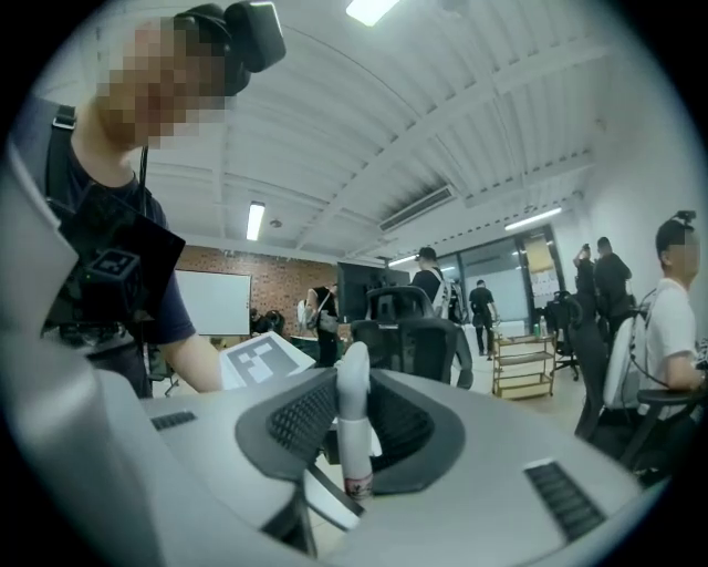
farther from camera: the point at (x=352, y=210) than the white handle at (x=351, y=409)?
yes

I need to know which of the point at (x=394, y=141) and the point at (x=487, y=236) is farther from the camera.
the point at (x=487, y=236)

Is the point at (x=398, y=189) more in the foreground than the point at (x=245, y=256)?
yes

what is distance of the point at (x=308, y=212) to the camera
9.6 feet

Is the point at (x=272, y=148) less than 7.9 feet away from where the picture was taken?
yes

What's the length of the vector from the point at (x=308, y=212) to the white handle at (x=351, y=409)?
10.7 feet

